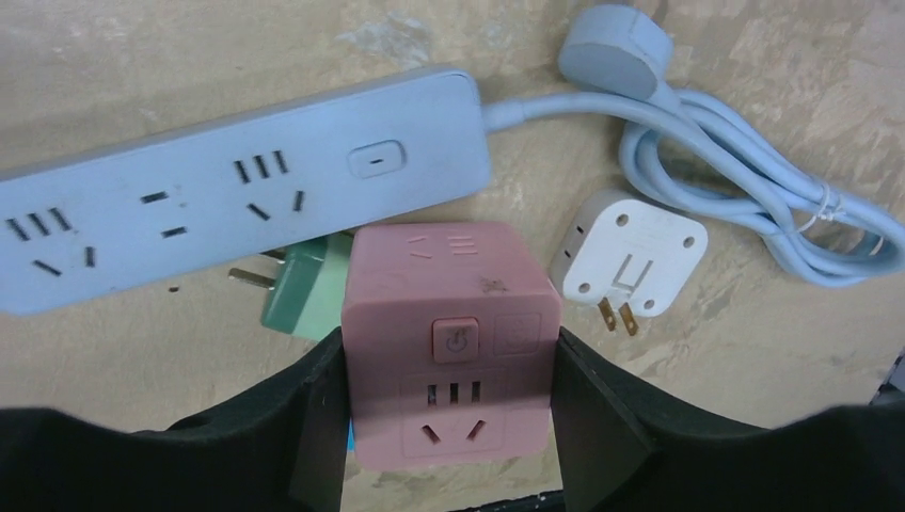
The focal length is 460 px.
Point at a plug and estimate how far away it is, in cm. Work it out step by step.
Position in the image: (633, 248)
Edges: (600, 308), (655, 205)
Size in pixels = √((655 - 600)² + (308 - 205)²) = 117 px
Actual size ≈ 5.3 cm
Distance = focal length · actual size / size in pixels = 460 · 5.3 / 117 = 20.8 cm
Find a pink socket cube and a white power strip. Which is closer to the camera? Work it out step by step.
Pink socket cube: at (450, 308), depth ≈ 11.7 cm
White power strip: at (133, 213), depth ≈ 14.6 cm
Comparison: 11.7 < 14.6
Closer: pink socket cube
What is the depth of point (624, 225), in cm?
20.5
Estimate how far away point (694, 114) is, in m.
0.186
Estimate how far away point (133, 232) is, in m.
0.149
